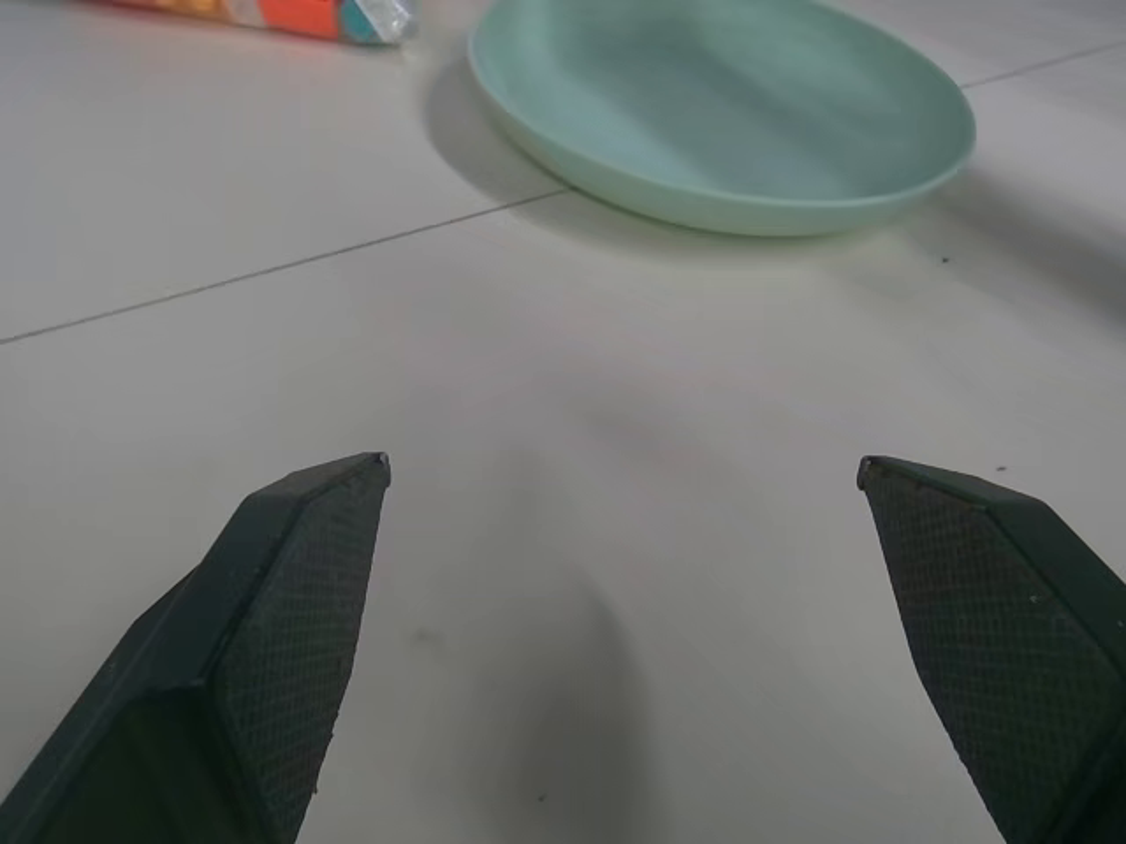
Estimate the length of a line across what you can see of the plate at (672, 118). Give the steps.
Actual span ≈ 17.8 cm
Edges: (493, 118), (973, 118)
Span in pixels = 973 - 493 = 480 px
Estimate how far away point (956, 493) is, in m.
0.079
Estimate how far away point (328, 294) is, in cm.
19.9
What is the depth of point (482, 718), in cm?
12.4
